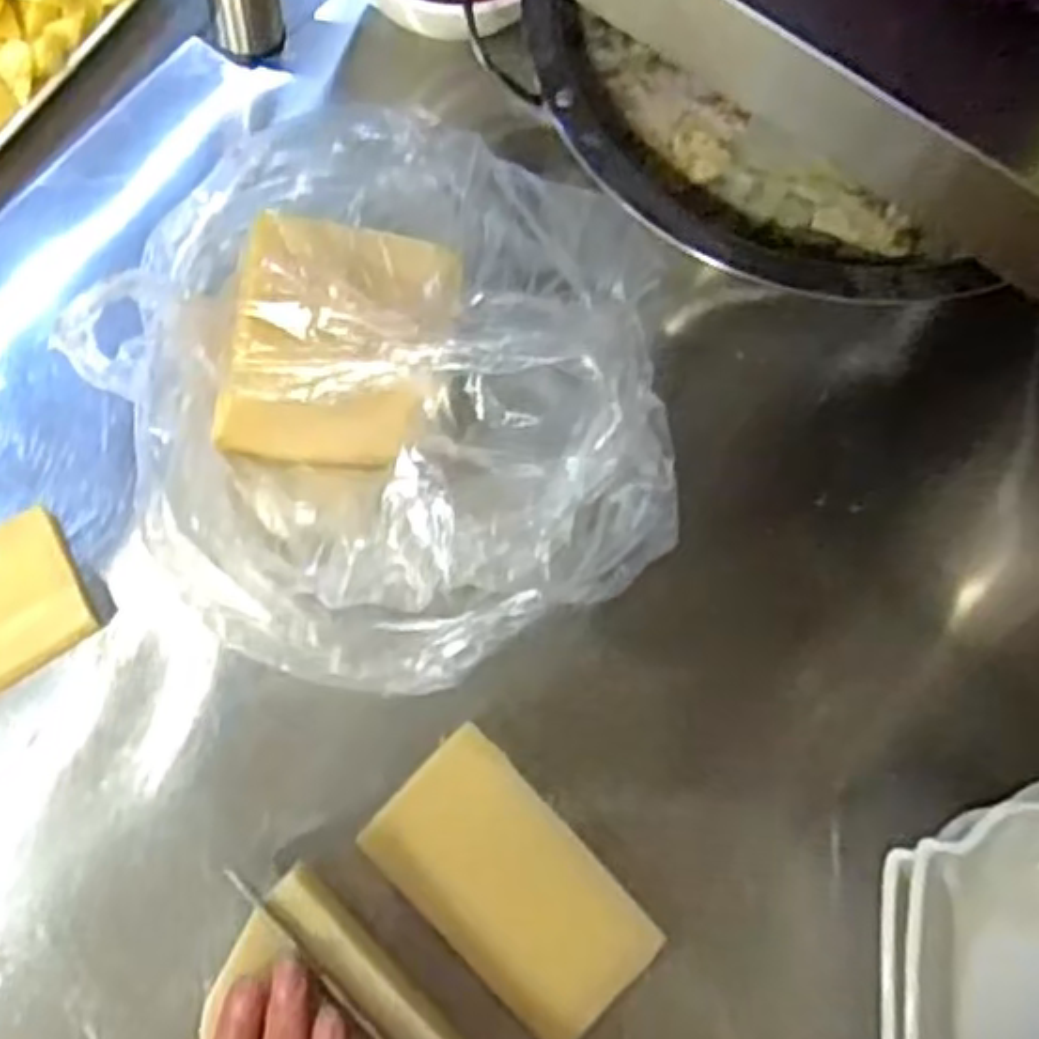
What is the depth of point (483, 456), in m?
0.416
